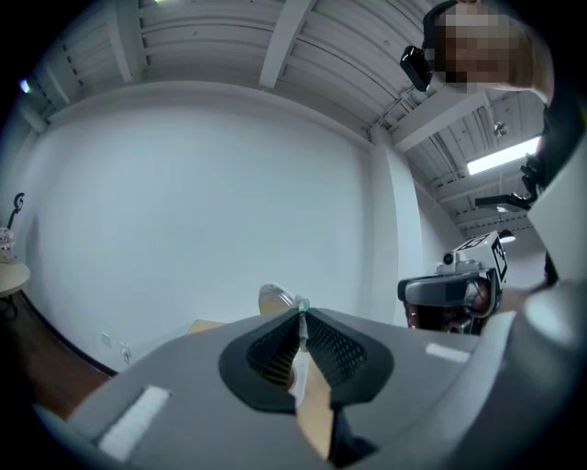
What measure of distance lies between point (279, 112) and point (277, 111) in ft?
0.064

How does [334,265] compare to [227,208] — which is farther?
[334,265]

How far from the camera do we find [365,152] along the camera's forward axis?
4.519 feet

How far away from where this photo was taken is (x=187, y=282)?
26.55 inches

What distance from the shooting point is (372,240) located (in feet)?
3.940

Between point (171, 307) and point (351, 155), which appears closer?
point (171, 307)

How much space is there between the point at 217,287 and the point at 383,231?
1.357 m

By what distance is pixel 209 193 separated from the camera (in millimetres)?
780

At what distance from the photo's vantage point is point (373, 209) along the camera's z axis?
1.260m

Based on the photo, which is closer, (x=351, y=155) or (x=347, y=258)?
(x=347, y=258)

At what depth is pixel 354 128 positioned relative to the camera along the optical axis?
1.242 meters

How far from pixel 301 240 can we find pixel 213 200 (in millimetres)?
636

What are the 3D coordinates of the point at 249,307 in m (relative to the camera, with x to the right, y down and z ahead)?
(-0.277, 0.447, 0.779)

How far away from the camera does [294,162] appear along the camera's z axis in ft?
3.339

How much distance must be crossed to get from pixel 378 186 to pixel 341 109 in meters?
1.001

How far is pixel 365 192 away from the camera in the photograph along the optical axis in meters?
1.258

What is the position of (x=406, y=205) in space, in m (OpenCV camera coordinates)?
(1.089, -0.288, 1.103)
